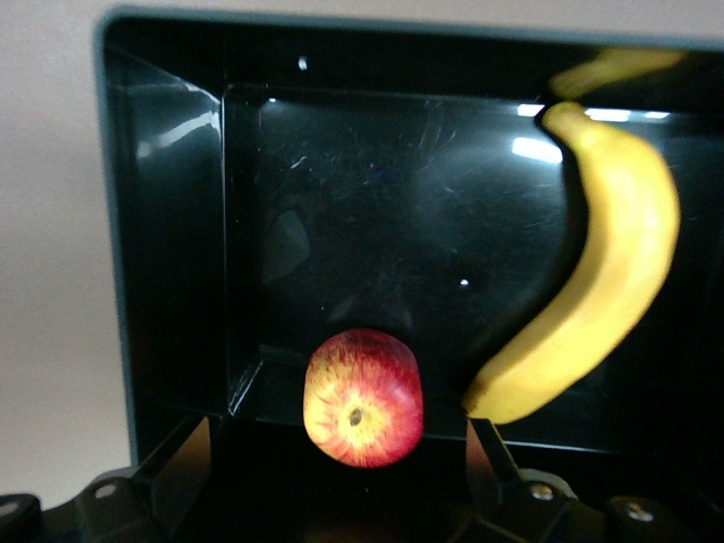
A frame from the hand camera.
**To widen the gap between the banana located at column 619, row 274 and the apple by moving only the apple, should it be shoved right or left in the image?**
left

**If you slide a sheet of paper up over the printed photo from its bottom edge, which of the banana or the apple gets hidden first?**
the apple

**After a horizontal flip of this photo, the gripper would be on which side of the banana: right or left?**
right

